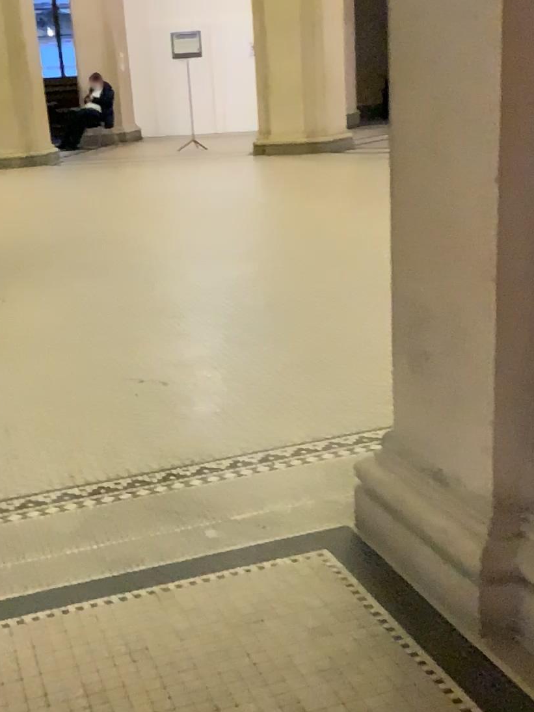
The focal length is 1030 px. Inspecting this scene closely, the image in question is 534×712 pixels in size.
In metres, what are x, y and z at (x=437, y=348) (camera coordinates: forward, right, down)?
(2.64, 0.43, -0.02)

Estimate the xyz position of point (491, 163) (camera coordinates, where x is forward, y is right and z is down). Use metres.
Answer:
(2.31, 0.49, -0.42)

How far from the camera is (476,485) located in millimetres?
2580

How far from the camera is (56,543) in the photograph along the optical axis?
313 cm

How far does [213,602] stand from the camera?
2.72 meters

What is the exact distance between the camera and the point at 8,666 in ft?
8.07

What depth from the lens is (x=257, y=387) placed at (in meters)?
4.47

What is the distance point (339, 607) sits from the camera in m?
2.67

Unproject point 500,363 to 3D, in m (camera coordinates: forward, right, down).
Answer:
(2.43, 0.55, 0.02)

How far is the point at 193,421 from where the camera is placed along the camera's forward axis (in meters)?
4.12

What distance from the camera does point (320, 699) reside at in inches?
89.0

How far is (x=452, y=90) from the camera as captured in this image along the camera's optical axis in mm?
2400
